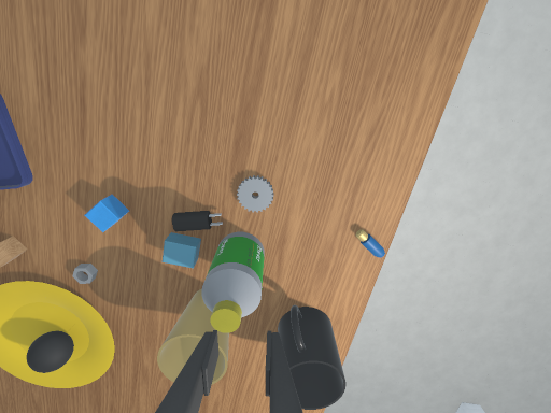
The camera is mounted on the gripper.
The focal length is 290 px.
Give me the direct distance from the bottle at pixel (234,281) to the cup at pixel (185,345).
163 mm
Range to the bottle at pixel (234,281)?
309 mm
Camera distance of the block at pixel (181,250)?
384 mm
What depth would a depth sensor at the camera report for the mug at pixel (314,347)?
374 mm
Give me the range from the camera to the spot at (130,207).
393 mm
